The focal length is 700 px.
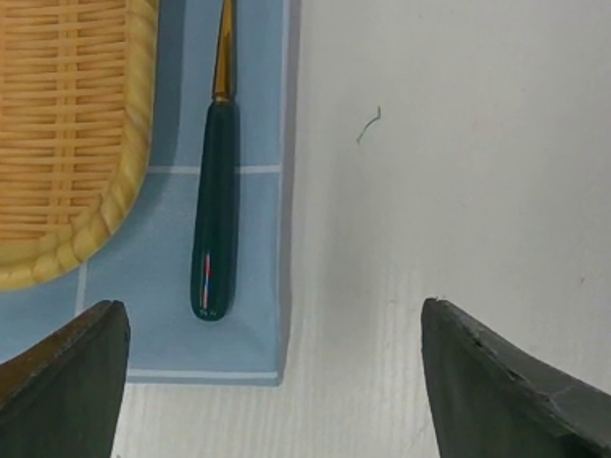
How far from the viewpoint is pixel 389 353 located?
282 mm

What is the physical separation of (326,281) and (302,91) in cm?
7.8

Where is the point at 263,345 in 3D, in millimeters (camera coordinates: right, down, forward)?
(-17, 46, 274)

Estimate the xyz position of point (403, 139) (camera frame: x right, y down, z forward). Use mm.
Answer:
(39, -36, 284)

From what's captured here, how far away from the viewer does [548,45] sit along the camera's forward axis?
0.285 meters

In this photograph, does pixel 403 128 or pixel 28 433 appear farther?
pixel 403 128

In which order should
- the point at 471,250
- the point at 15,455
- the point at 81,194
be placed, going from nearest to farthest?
the point at 15,455 → the point at 81,194 → the point at 471,250

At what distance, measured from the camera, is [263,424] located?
28.1 cm

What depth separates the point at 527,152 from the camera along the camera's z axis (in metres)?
0.284

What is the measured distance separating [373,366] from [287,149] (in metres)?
0.094

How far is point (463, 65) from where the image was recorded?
0.284 metres

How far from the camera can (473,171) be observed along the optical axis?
283mm

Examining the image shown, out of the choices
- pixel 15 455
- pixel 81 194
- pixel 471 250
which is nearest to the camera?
pixel 15 455

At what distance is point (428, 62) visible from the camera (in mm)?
284

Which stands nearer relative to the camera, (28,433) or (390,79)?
(28,433)

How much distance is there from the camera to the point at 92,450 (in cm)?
11.9

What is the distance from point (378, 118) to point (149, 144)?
0.301ft

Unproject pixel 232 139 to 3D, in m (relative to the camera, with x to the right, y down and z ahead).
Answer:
(-0.029, -0.035, 0.274)

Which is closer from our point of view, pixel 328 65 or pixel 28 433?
pixel 28 433

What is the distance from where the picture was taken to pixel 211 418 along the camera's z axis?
0.921ft

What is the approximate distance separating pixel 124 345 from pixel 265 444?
0.501 ft

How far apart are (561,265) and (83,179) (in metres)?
0.192

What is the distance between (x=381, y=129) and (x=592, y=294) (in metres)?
0.107
